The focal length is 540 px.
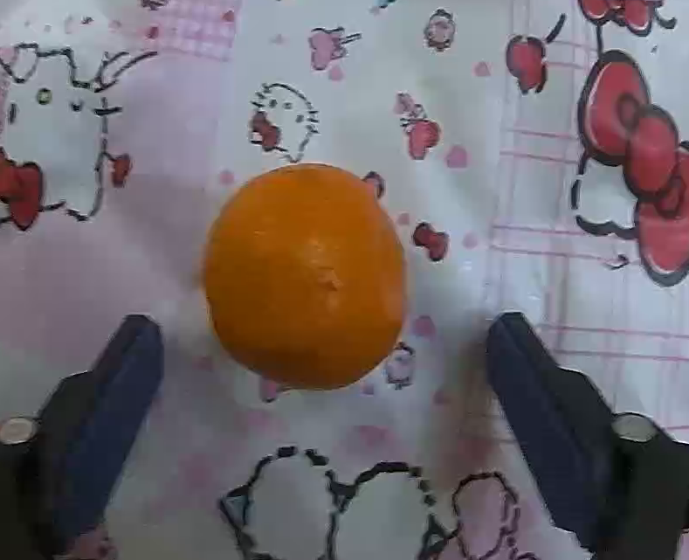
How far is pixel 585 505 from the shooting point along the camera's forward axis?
0.236 feet

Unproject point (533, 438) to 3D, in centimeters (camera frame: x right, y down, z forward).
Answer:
(3.5, 3.1, 9.4)

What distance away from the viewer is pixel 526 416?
0.098m

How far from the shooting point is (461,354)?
4.96 inches

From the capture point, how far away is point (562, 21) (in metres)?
0.117

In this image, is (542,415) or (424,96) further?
(424,96)

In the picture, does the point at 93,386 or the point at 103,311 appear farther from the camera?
the point at 103,311

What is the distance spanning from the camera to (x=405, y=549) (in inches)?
4.85

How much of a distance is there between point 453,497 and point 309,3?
12.9 cm

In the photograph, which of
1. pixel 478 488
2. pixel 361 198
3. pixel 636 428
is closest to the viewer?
pixel 636 428

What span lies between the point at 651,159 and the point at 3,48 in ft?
0.606

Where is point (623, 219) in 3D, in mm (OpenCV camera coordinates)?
(70, -12, 121)

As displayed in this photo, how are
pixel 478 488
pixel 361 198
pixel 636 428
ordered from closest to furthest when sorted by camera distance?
1. pixel 636 428
2. pixel 361 198
3. pixel 478 488

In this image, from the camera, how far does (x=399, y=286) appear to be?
10.2cm

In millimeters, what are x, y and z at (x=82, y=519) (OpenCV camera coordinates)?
(-40, 40, 73)

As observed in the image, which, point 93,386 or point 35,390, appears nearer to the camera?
point 93,386

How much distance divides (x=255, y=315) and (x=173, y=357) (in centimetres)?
4.5

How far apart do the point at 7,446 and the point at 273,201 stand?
0.064m

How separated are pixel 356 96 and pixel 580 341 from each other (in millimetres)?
81

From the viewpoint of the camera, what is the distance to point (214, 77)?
125mm

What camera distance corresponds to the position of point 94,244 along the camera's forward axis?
128mm

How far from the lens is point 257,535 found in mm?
127

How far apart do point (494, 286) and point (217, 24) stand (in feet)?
0.314
